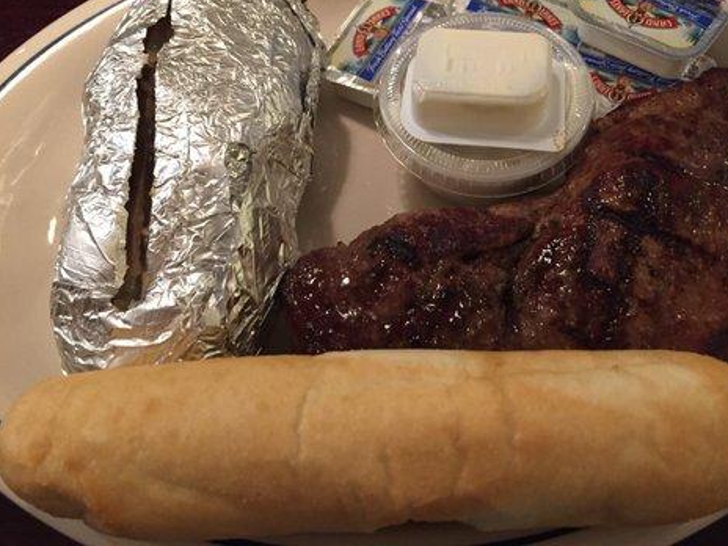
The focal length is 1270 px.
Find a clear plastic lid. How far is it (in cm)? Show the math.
Pixel: (484, 160)
Opposite edges: (383, 135), (593, 109)
Size in the image = √((593 − 383)² + (135 − 109)²) = 212 px
Actual size ≈ 6.8 cm
Distance from the camera = focal length × actual size ÷ size in the image = 1270 × 6.8 ÷ 212 = 40.7 cm
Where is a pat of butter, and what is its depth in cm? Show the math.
Pixel: (485, 90)
Opposite edges: (405, 80), (564, 99)
Size in the image = √((564 − 405)² + (99 − 80)²) = 160 px
Actual size ≈ 5.0 cm
Distance from the camera = focal length × actual size ÷ size in the image = 1270 × 5.0 ÷ 160 = 39.7 cm
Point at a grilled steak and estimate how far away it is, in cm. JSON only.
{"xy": [598, 243], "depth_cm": 35.8}
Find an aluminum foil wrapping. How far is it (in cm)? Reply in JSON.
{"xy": [196, 170], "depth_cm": 36.9}
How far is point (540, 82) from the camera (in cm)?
39.3
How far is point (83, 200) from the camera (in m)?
0.369
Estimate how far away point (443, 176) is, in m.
0.405
